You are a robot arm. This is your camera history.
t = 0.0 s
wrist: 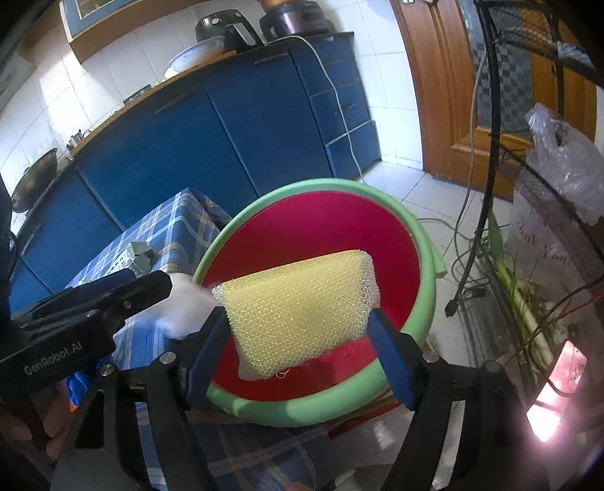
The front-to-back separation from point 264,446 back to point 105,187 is thirty-two centimetres.
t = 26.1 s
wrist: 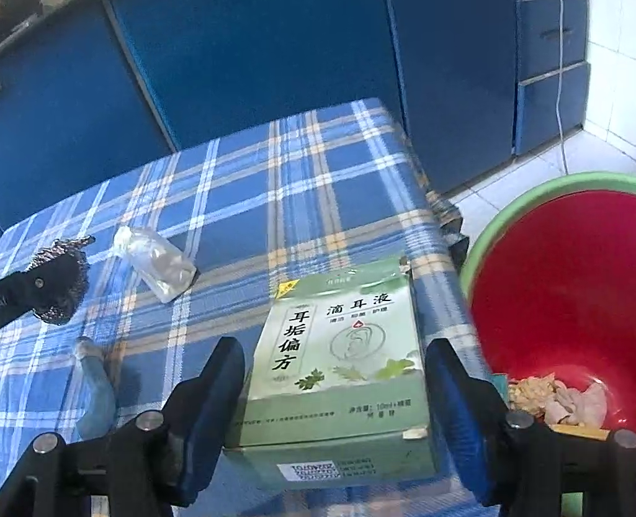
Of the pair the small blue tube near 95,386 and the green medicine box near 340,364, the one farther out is the small blue tube.
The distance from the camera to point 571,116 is one hundred centimetres.
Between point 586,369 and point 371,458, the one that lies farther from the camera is point 586,369.
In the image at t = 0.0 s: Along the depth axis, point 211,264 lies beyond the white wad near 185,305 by ten centimetres.
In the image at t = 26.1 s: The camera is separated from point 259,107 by sixty-three centimetres.
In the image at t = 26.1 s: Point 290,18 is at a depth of fifty-four centimetres.
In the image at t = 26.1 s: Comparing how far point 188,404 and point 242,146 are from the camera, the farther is point 242,146.
